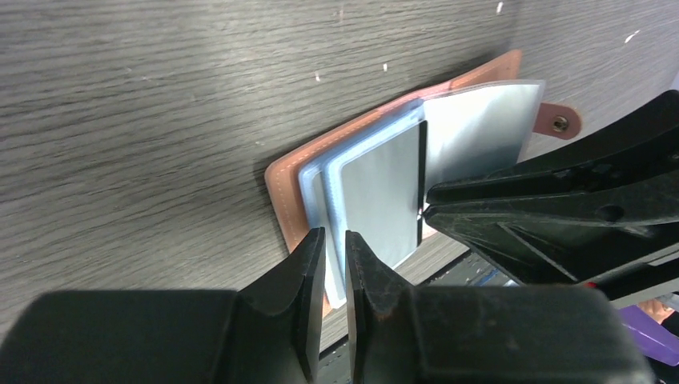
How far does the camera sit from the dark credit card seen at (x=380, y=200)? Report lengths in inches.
6.5
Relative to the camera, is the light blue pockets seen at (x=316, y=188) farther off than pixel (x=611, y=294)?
no
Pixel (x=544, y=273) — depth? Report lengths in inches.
7.3
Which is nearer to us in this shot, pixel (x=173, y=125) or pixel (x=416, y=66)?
pixel (x=173, y=125)
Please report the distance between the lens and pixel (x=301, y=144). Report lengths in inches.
5.4
